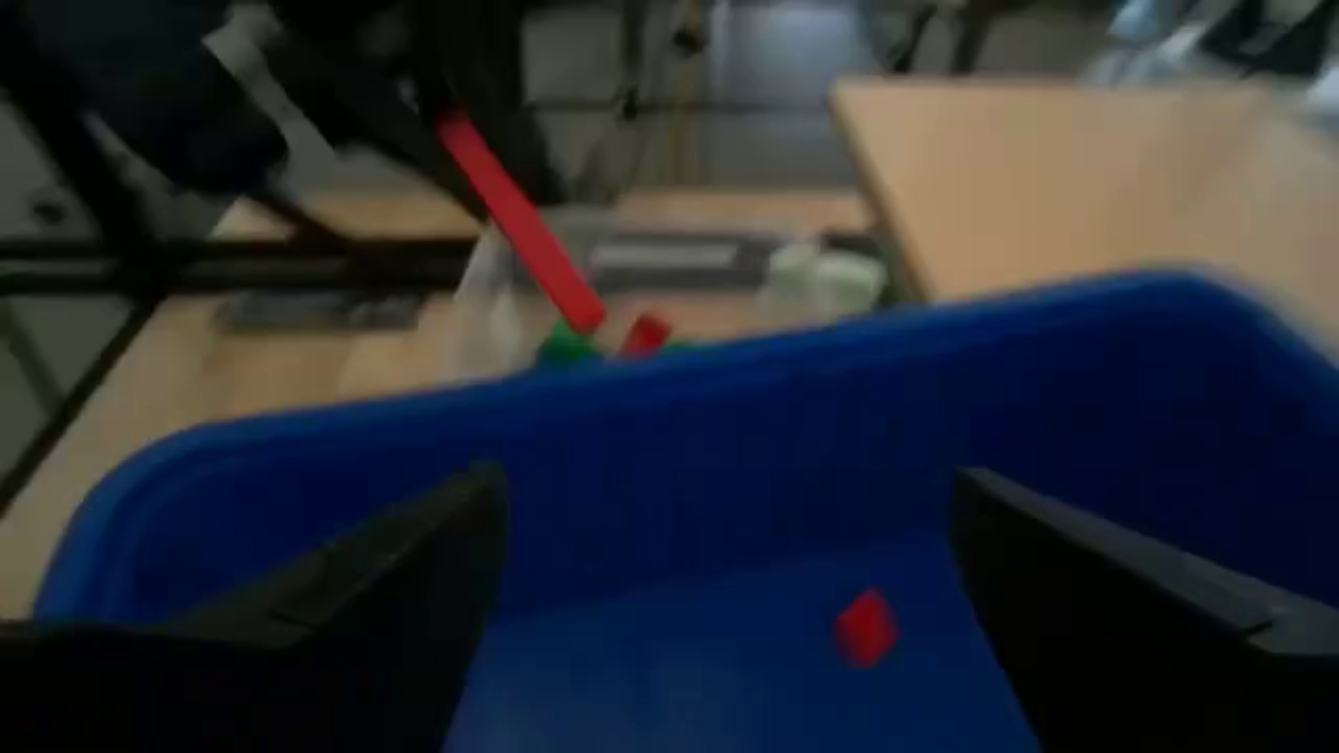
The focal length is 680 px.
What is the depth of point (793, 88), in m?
2.87
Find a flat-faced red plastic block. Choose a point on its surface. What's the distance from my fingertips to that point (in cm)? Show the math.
Where the fingertips would meet: pixel (742, 494), depth: about 10.9 cm
Flat-faced red plastic block: pixel (867, 626), depth: about 42.8 cm
Ahead = object depth - fingertip depth = 42.8 - 10.9 = 31.9 cm
Right of the fingertips: about 11.1 cm
Down from the fingertips: about 13.9 cm
Total distance = sqrt(ahead^2 + right^2 + down^2) = sqrt(31.9^2 + 11.1^2 + 13.9^2) = 36.5 cm
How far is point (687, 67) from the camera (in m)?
2.98
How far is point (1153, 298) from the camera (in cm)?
35.2
